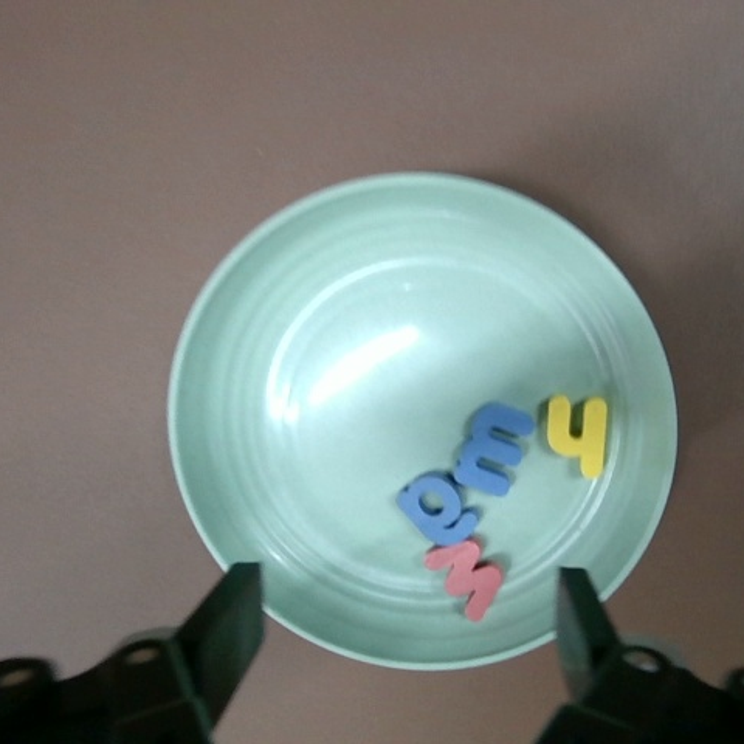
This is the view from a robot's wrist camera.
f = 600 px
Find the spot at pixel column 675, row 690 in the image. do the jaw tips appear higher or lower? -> higher
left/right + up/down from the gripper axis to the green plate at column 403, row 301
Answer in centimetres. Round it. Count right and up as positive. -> -1, 9
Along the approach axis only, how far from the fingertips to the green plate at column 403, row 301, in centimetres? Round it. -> 9
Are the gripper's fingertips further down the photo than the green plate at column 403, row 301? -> yes
